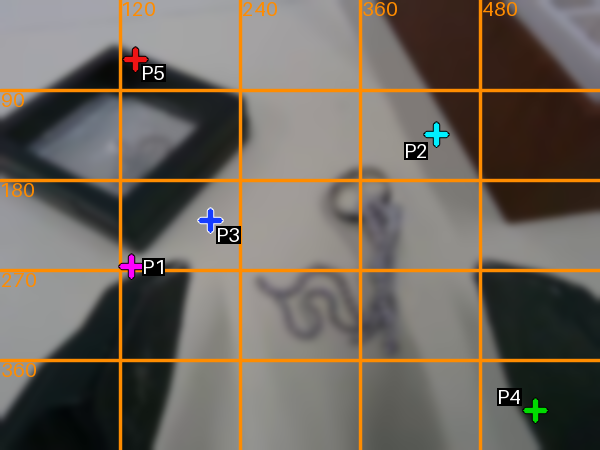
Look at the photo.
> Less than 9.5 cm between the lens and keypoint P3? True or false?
false
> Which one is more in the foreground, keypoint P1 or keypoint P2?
keypoint P1
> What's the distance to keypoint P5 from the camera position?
Around 17.4 cm.
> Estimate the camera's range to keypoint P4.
It's about 7.6 cm away.
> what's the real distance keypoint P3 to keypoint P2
My estimate is 10.4 cm.
